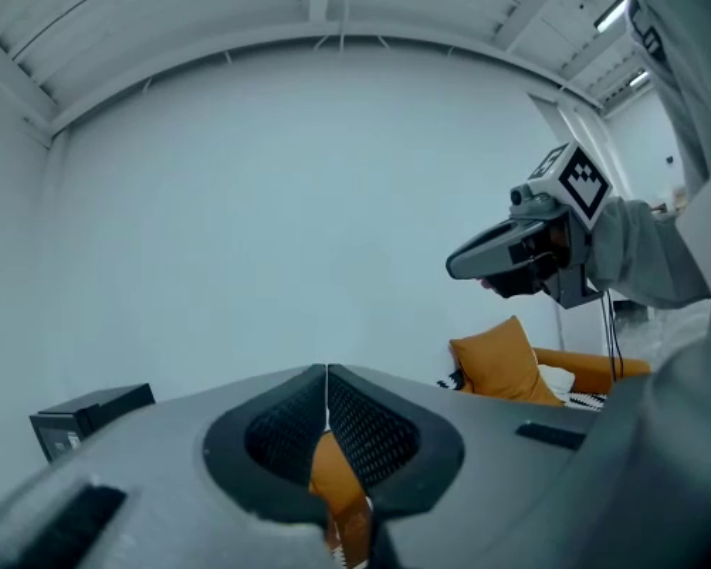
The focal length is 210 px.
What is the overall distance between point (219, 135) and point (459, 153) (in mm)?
1223

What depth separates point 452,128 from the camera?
1.009 meters

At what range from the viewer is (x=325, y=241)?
0.802 metres

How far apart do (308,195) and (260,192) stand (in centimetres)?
19.9

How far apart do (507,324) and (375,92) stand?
1.343m

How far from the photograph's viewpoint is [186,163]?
677 mm

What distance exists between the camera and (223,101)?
2.367 ft

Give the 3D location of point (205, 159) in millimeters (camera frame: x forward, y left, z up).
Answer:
(699, 648, 543)

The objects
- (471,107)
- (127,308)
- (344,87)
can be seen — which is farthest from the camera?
(471,107)

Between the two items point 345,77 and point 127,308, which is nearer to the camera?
point 127,308

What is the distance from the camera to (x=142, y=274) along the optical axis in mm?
615

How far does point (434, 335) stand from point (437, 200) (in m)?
0.601

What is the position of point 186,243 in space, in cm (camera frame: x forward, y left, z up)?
(67.2, 65.7, 15.1)

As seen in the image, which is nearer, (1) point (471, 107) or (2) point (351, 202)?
(2) point (351, 202)

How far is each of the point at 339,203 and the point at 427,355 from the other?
0.721 metres

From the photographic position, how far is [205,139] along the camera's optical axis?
0.699 meters

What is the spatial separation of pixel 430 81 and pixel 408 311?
1439mm

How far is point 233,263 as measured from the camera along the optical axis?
2.353 feet

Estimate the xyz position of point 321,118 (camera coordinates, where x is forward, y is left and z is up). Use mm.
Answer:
(833, 141, 788)

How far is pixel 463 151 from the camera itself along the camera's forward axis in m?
1.008

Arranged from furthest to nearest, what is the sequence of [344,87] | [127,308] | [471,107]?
[471,107] → [344,87] → [127,308]

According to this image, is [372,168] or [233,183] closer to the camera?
[233,183]

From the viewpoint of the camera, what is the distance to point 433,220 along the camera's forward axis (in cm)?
92.0
